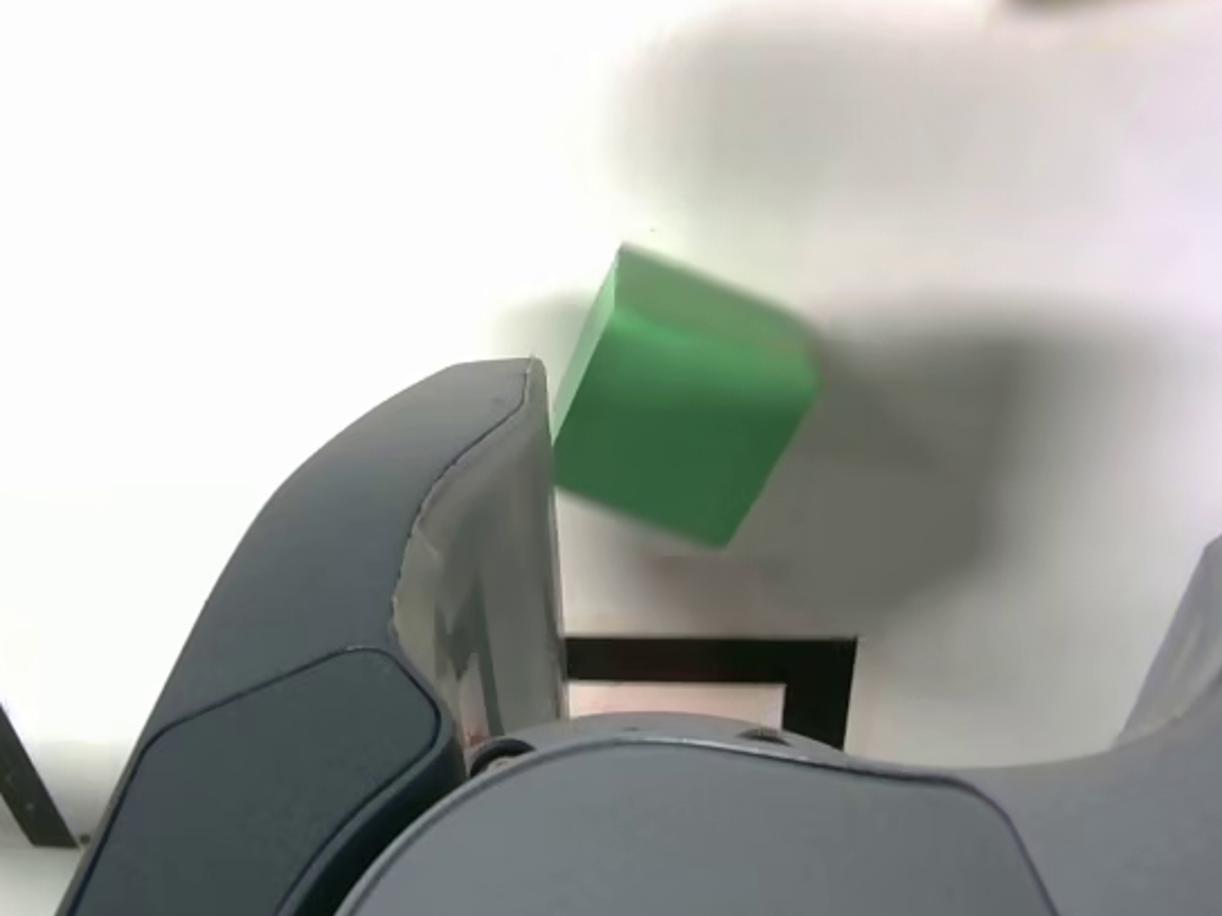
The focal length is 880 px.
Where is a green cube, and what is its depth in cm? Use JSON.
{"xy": [683, 394], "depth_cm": 15.8}
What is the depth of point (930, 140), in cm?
17.0
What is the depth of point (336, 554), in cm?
8.5
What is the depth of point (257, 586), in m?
0.083
